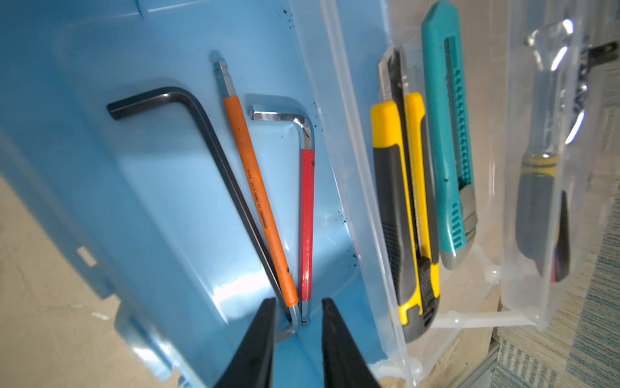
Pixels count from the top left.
<question>If the column index for the hex key located at x=136, y=104 were accidentally copied from the teal utility knife located at x=444, y=76, would it be too small or too large, with columns numbered left to right?
[A] too small
[B] too large</question>
<answer>[B] too large</answer>
<question>Which edge of the yellow utility knife located at x=399, y=123, right or left as the camera sees it, should a person grab to hold it at the end farthest from the gripper?
[A] left
[B] right</question>
<answer>[B] right</answer>
<question>Which side edge of the image is the hex key located at x=136, y=104 not nearer to than the teal utility knife located at x=444, y=76, left or right?
[A] left
[B] right</question>
<answer>[B] right</answer>
